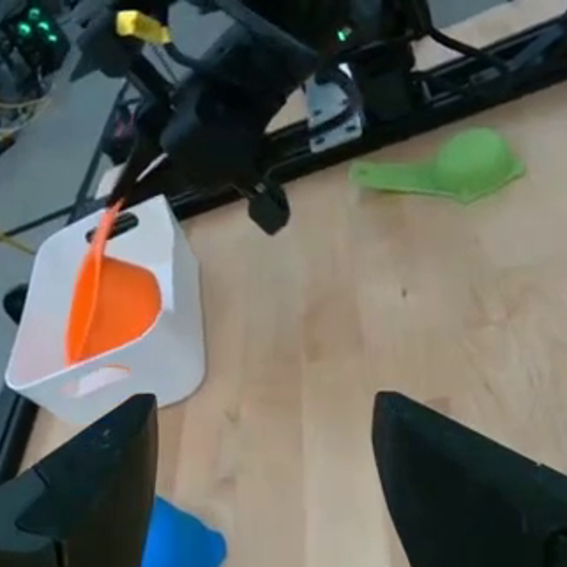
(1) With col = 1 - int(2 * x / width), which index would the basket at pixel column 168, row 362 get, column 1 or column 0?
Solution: column 1
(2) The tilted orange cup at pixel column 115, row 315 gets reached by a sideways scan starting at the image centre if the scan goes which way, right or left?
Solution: left
